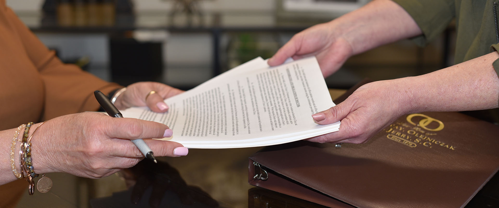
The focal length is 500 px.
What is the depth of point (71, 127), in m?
0.538
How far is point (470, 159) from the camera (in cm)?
58.9
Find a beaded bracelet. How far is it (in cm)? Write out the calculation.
Location: (29, 164)
Endpoints: (26, 125), (40, 191)
Apparent size = √((40 − 26)² + (191 − 125)²) = 67 px
True size ≈ 7.5 cm
Distance from the camera = focal length × true size ÷ apparent size = 500 × 7.5 ÷ 67 = 56.0 cm
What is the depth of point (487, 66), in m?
0.564
